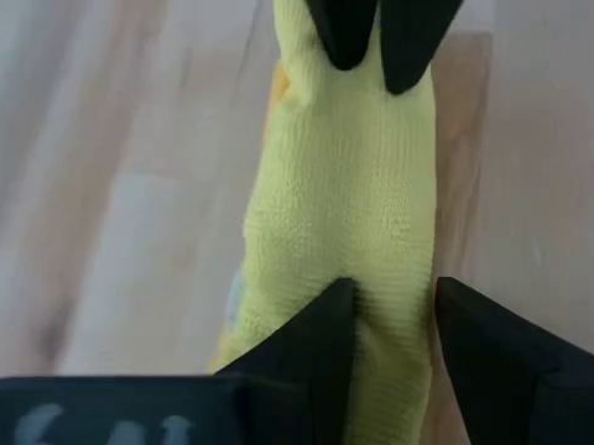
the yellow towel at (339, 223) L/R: Left
